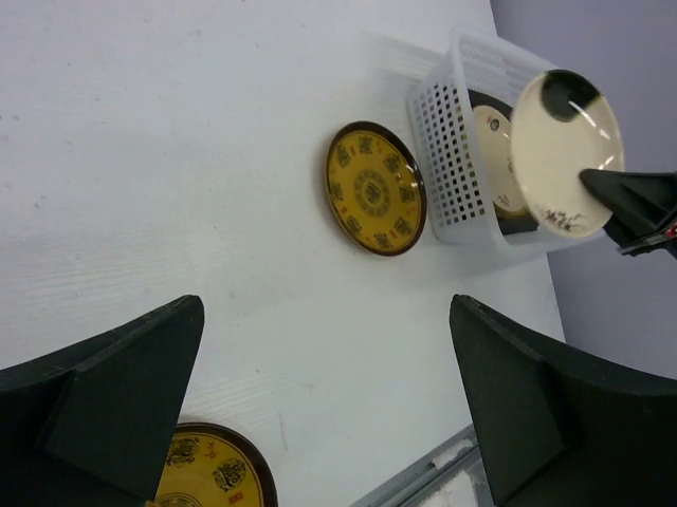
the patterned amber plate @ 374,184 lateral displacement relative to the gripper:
43 millimetres right
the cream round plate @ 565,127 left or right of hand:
right
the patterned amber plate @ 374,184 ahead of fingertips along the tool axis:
272 millimetres
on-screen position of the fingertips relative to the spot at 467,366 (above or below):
above
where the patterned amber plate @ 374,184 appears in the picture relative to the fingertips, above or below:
above
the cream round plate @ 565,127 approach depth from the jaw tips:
278 millimetres
